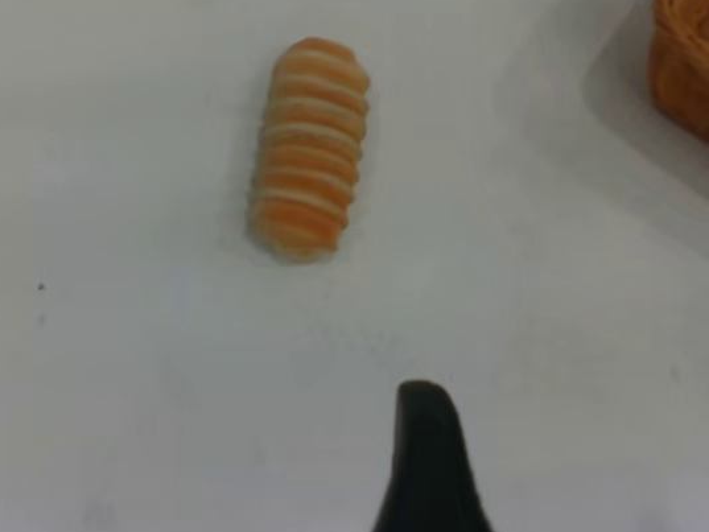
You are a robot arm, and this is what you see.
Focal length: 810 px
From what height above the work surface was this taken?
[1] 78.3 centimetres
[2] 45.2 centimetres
2

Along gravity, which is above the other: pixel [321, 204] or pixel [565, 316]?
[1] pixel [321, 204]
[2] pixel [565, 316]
1

